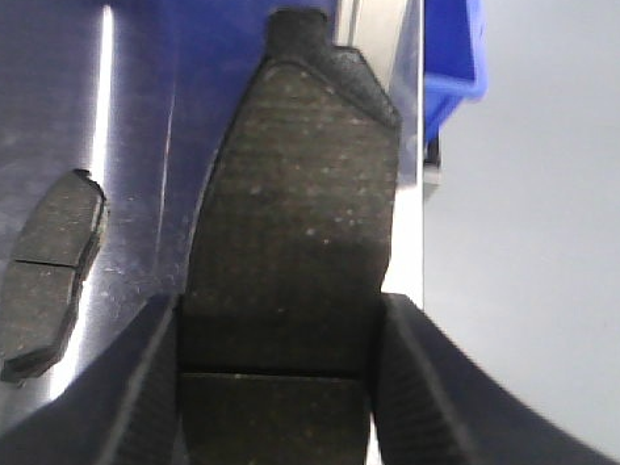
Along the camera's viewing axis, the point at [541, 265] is 50.2 inches out.
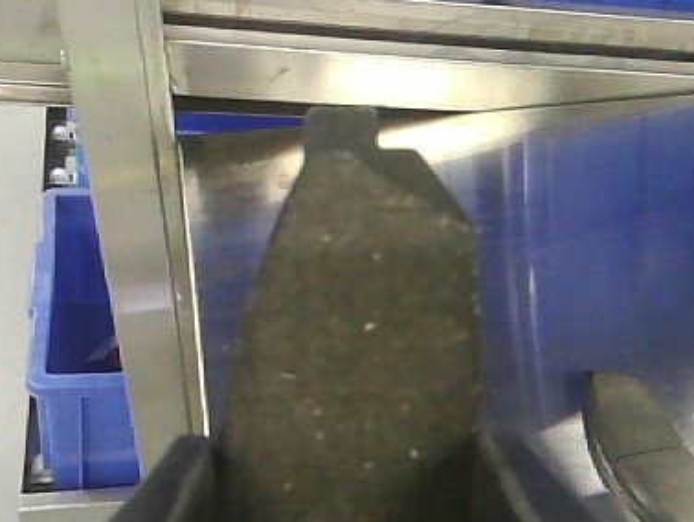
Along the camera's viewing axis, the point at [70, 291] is 45.0 inches out.
